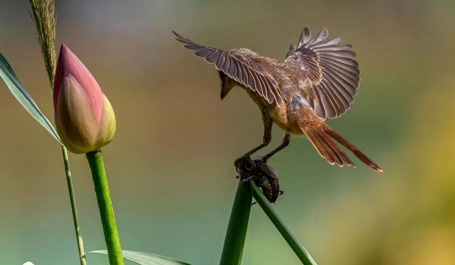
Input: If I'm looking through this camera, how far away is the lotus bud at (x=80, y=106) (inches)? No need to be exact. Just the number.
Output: 24
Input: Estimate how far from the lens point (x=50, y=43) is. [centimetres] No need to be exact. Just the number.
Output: 65
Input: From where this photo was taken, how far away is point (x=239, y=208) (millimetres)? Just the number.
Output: 697
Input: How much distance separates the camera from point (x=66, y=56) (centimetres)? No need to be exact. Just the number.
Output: 63
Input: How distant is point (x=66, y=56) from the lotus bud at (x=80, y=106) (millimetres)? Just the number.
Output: 49
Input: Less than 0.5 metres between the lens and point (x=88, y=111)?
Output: no
